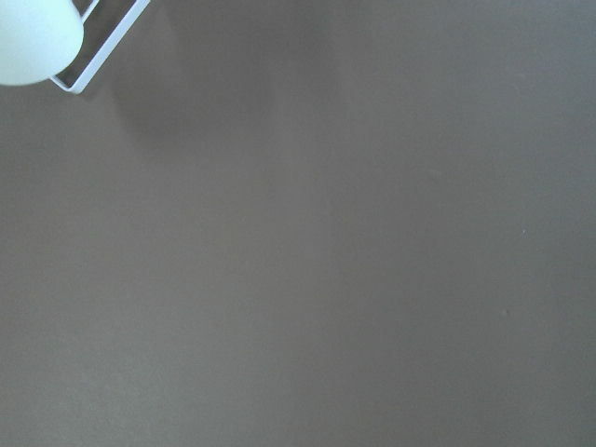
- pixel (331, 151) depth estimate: 0.355 m
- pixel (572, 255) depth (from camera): 0.362 m
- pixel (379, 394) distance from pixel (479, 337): 0.099 m
